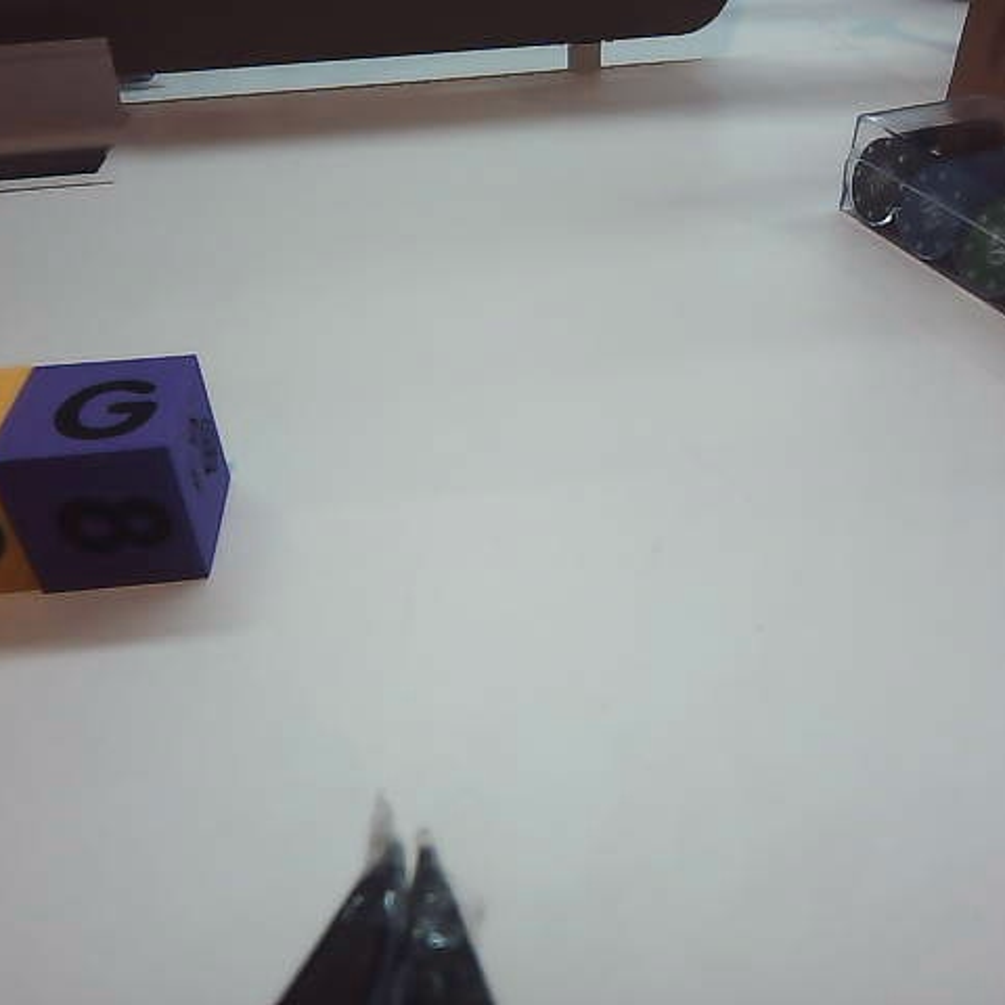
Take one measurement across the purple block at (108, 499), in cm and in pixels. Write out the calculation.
Real span ≈ 7.0 cm
Opposite edges: (97, 362), (116, 585)
Apparent span = √((116 − 97)² + (585 − 362)²) = 224 px
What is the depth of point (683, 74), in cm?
68.7
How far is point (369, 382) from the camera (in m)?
0.381
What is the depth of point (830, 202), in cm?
50.1
